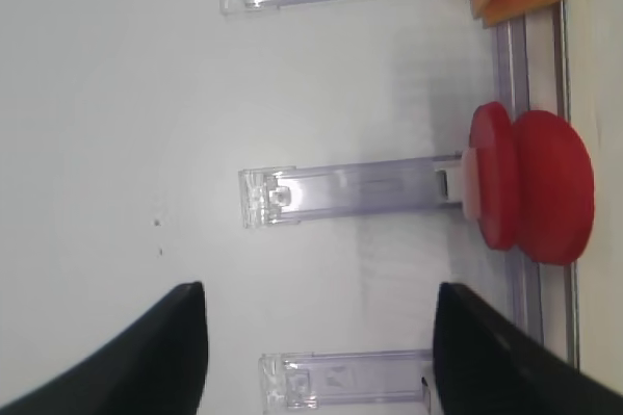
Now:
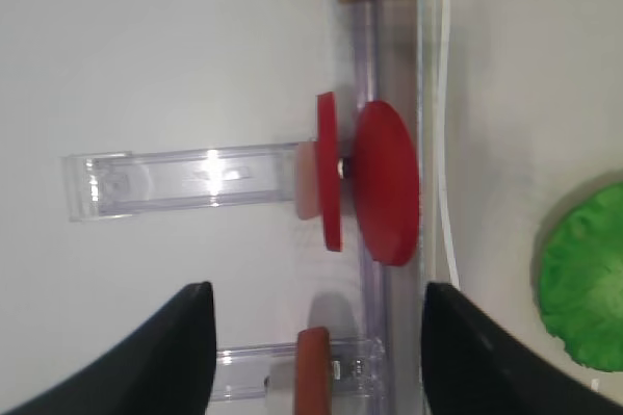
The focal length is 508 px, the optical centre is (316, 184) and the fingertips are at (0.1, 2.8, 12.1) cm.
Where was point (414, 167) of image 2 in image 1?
[590, 165]
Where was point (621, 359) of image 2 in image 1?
out of view
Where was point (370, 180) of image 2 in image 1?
[534, 184]
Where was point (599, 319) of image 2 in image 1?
out of view
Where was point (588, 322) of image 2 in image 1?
out of view
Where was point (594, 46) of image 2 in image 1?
out of view
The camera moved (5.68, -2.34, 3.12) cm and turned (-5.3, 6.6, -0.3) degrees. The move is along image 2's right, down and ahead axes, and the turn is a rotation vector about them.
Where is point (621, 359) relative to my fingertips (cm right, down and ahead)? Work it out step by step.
Same point in image 1: out of view, so can't triangulate
Depth by eye: about 30.5 cm
Right of the camera: about 18.1 cm
Down from the camera: about 10.4 cm
From the fingertips = (right, down, depth) - fingertips = (18.1, 10.4, 30.5) - (0.1, 2.8, 12.1) = (18.0, 7.6, 18.4) cm
Between the fingers? no
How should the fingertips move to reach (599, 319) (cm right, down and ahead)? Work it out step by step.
Same point in image 1: out of view, so can't triangulate
Depth by eye: about 29.9 cm
Right of the camera: about 16.5 cm
Down from the camera: about 7.8 cm
From the fingertips = (right, down, depth) - fingertips = (16.5, 7.8, 29.9) - (0.1, 2.8, 12.1) = (16.4, 5.0, 17.8) cm
Between the fingers? no
